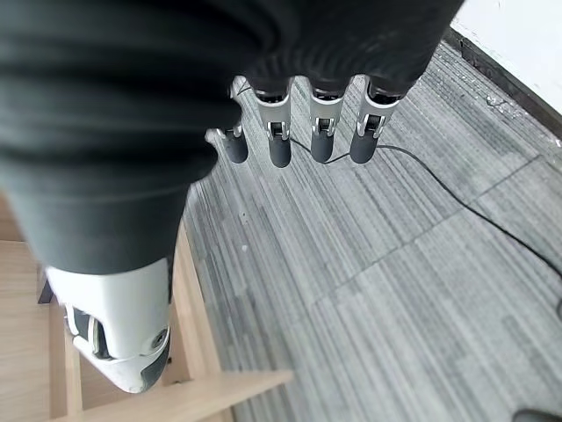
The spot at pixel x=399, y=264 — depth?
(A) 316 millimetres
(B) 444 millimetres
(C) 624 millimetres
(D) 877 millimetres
C
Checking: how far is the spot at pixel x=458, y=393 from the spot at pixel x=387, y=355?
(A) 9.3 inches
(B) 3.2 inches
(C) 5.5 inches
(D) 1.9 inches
C
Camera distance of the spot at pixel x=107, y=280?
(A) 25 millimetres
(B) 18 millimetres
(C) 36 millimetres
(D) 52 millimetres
D
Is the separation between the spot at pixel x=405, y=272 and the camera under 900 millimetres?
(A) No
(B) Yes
B
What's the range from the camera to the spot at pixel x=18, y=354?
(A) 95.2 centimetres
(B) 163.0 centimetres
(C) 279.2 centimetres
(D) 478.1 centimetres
A
